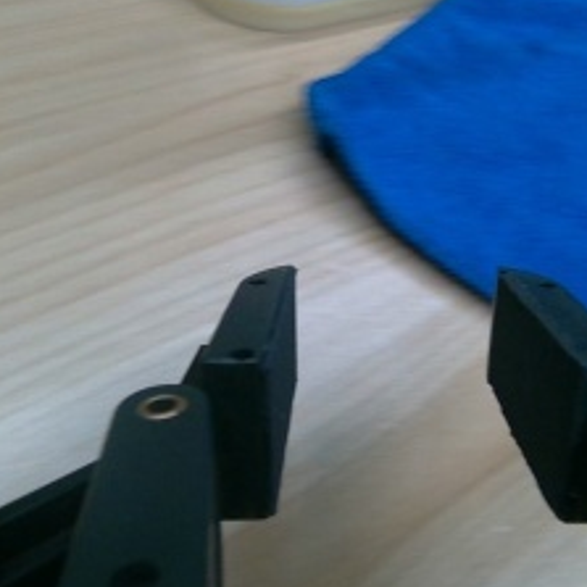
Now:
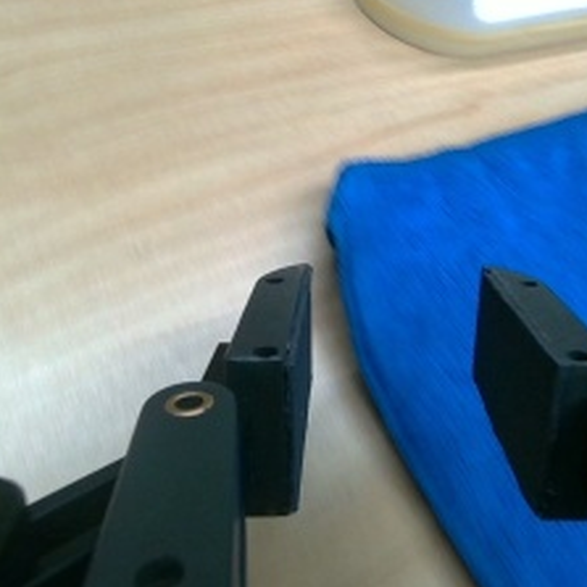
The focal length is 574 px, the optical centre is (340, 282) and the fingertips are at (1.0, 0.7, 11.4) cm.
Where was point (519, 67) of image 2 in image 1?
[346, 36]
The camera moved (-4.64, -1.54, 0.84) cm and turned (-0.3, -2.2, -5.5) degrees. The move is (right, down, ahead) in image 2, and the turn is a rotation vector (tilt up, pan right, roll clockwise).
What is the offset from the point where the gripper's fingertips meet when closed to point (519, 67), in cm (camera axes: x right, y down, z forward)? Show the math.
Match in image 1: (346, 36)
Lens distortion: small
Without the rotation = (346, 36) rotated by (0.3, 2.2, 5.5) degrees = (392, 35)
Disparity in x = 392 - 519 = -127 px
Pixels from centre = 392 - 340 = 52 px
Depth = (focal length × move right - pixels from centre × move ahead) / disparity = (574 × (-4.64) - 52 × 0.84) / (-127) = (-2663.36 - 43.68) / (-127) = -2707.04 / (-127) = 21.3 cm
Right of the camera = (x - centre x) × depth / focal length = (519 - 340) × 21.3 / 574 = 6.6 cm
Down from the camera = (y - centre y) × depth / focal length = (67 - 282) × 21.3 / 574 = -8.0 cm
From the fingertips = (right, down, depth) - fingertips = (6.6, -8.0, 21.3) - (1.0, 0.7, 11.4) = (5.6, -8.7, 9.9) cm
Between the fingers? no
